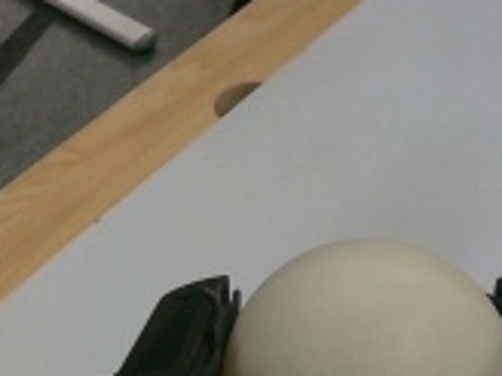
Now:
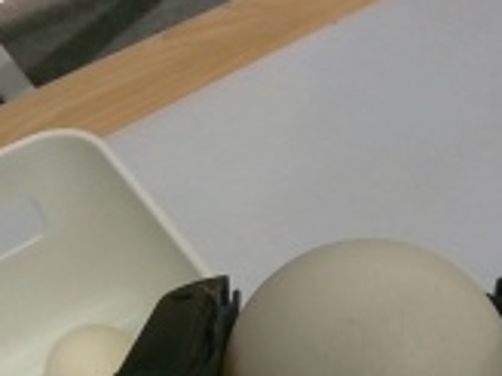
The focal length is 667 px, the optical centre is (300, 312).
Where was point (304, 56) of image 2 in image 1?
[67, 274]
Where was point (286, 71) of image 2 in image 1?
[47, 299]
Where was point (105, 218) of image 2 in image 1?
out of view
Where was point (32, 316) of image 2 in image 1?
out of view
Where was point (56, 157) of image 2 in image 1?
out of view
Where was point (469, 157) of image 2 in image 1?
out of view
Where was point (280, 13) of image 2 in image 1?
[46, 205]
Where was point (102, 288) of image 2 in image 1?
out of view
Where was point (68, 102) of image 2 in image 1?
out of view
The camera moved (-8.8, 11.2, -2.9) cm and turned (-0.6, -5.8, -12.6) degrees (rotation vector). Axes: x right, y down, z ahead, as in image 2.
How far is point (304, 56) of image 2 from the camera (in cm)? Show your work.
Same point in image 1: (67, 274)
Lens distortion: small
Without the rotation = (67, 274) rotated by (0.6, 5.8, 12.6) degrees = (154, 227)
Shift in y = 227 − 56 = 171 px
Pixels from centre = 227 − 312 = -85 px
Depth = (focal length × move down − pixels from centre × move ahead) ÷ shift = (667 × 11.2 − (-85) × (-2.9)) ÷ 171 = (7470.4 − 246.5) ÷ 171 = 7223.9 ÷ 171 = 42.2 cm
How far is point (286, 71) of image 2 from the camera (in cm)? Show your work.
Same point in image 1: (47, 299)
Lens distortion: small
Without the rotation = (47, 299) rotated by (0.6, 5.8, 12.6) degrees = (130, 247)
Shift in y = 247 − 71 = 176 px
Pixels from centre = 247 − 312 = -65 px
Depth = (focal length × move down − pixels from centre × move ahead) ÷ shift = (667 × 11.2 − (-65) × (-2.9)) ÷ 176 = (7470.4 − 188.5) ÷ 176 = 7281.9 ÷ 176 = 41.4 cm
